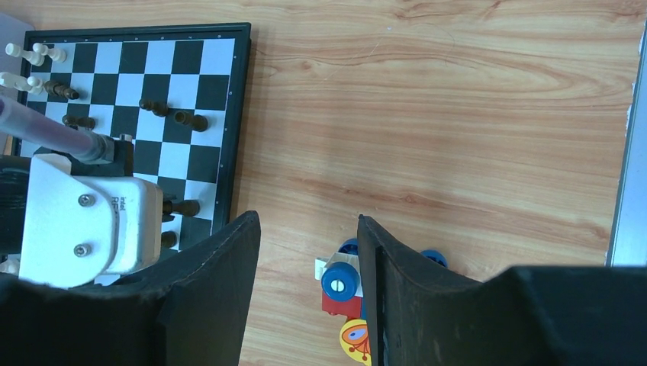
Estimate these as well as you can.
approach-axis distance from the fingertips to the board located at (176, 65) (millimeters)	225
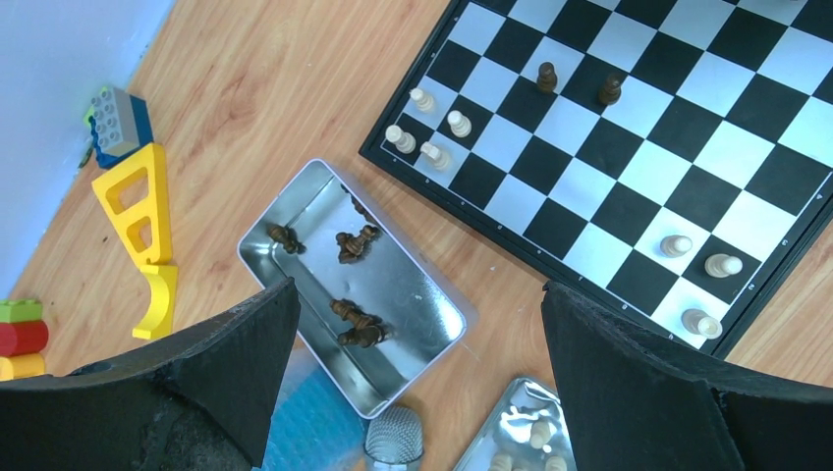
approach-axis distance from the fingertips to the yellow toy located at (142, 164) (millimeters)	268
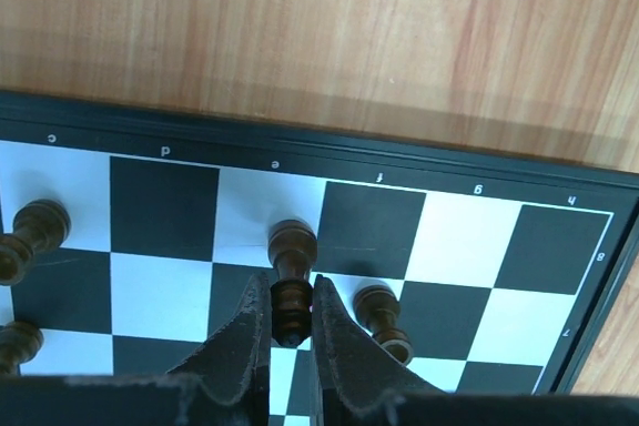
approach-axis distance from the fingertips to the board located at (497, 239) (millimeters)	27
